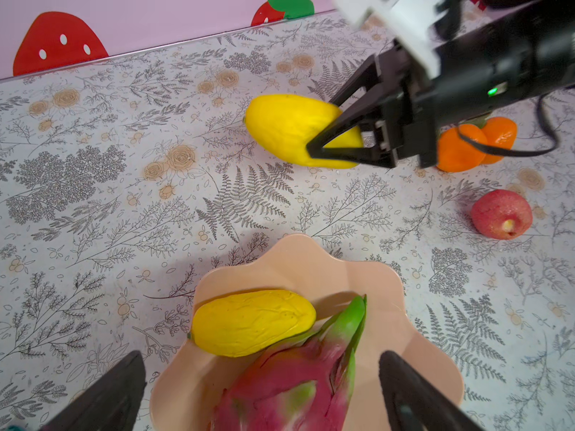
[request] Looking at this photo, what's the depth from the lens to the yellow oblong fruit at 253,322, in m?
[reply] The depth is 0.205 m.
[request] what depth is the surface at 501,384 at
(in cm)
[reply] Somewhere near 27.6 cm.
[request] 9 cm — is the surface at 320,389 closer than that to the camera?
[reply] No.
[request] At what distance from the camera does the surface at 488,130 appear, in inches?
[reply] 14.1 in, roughly.
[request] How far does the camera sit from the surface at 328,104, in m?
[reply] Around 0.230 m.
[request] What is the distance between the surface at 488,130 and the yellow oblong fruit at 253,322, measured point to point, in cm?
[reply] Somewhere around 39.0 cm.
